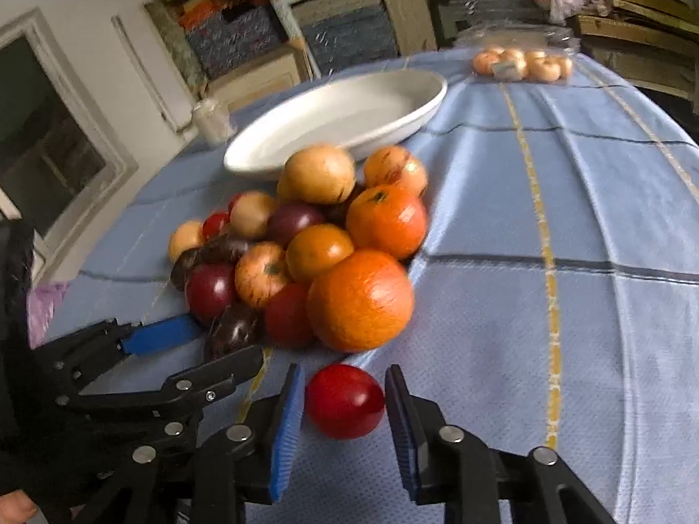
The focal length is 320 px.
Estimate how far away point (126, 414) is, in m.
0.094
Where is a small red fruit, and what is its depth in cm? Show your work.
Location: (344, 400)
Edges: (315, 373), (372, 430)
Apparent size = sqrt((372 - 315)**2 + (430 - 373)**2) = 81 px
Physical size ~ 3.1 cm
Depth = focal length * physical size / apparent size = 320 * 3.1 / 81 = 12.2 cm
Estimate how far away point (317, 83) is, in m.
0.545
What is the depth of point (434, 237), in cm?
17.9
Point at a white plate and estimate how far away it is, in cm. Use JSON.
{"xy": [364, 113], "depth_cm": 33.3}
